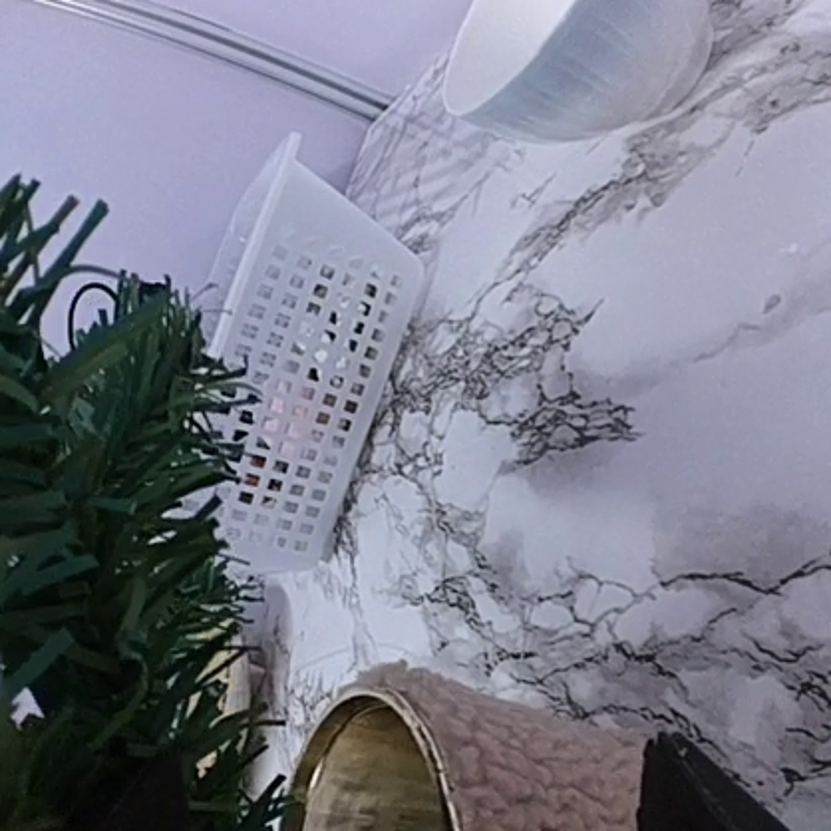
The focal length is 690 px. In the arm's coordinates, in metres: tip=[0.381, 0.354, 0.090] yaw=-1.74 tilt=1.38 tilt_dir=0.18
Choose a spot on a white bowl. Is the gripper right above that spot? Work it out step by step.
White bowl: at (573, 50)
Where the gripper would land: (415, 781)
Offset right in the picture ≈ 0.066 m
Offset up in the picture ≈ 0.172 m
Picture right, in the arm's axes = (cos(yaw), sin(yaw)) = (cos(-1.74), sin(-1.74)) = (-0.168, -0.986)
Picture up, in the arm's axes = (-sin(yaw), cos(yaw)) = (0.986, -0.168)
Move = offset right * picture right + offset up * picture up = 0.066 * (-0.168, -0.986) + 0.172 * (0.986, -0.168) = (0.159, -0.094) m
New position = tip + move = (0.381, 0.354) + (0.159, -0.094) = (0.540, 0.260) m
Length of the move = sqrt(0.159^2 + (-0.094)^2) = 0.185 m
Lined up (within 0.02 m)? 0.185 >= 0.02, so no
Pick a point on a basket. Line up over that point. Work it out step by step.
Basket: at (313, 295)
Where the gripper would land: (415, 781)
Offset right in the picture ≈ -0.114 m
Offset up in the picture ≈ 0.256 m
Picture right, in the arm's axes = (cos(yaw), sin(yaw)) = (cos(-1.74), sin(-1.74)) = (-0.168, -0.986)
Picture up, in the arm's axes = (-sin(yaw), cos(yaw)) = (0.986, -0.168)
Move = offset right * picture right + offset up * picture up = -0.114 * (-0.168, -0.986) + 0.256 * (0.986, -0.168) = (0.272, 0.069) m
New position = tip + move = (0.381, 0.354) + (0.272, 0.069) = (0.653, 0.423) m
Length of the move = sqrt(0.272^2 + 0.069^2) = 0.281 m
Lined up already (within 0.02 m)? 0.281 >= 0.02, so no
